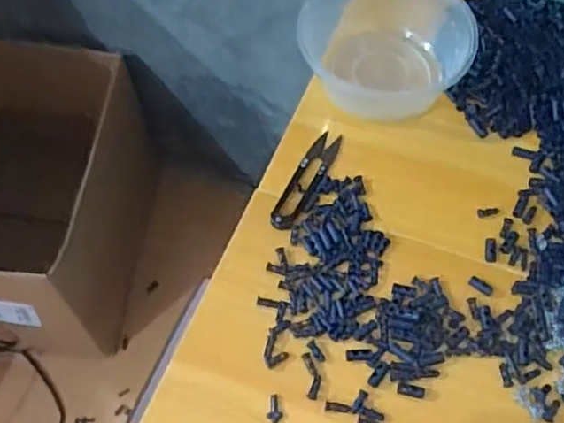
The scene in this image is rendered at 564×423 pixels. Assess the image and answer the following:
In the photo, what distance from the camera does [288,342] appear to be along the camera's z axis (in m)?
0.45

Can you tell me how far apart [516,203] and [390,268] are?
117 mm

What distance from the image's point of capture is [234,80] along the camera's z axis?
0.90m

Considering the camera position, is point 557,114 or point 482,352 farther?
point 557,114

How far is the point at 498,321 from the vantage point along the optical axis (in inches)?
17.54

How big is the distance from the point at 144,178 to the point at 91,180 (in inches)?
8.09

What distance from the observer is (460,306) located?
0.45 meters

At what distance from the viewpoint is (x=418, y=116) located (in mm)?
545

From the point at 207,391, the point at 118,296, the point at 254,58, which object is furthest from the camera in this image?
the point at 118,296

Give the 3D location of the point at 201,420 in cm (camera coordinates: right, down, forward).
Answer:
(-5.3, 13.9, 42.1)

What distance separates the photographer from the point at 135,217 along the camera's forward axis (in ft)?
3.33

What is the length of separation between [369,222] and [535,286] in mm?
131

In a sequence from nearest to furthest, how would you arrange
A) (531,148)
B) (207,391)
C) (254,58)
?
(207,391) → (531,148) → (254,58)

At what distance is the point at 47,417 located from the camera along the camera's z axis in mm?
934

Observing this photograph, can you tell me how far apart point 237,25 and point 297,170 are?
33.7 cm

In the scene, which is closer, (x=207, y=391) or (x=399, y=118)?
(x=207, y=391)

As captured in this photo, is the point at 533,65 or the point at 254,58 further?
the point at 254,58

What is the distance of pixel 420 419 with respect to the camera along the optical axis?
16.35 inches

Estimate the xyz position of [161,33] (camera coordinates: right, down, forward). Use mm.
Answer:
(-163, -242, 885)

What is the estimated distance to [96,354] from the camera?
37.00 inches

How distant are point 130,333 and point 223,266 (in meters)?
0.57

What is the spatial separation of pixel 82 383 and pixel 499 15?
0.75 metres

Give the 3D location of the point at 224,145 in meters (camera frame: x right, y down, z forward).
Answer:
(-0.093, -0.106, 1.042)
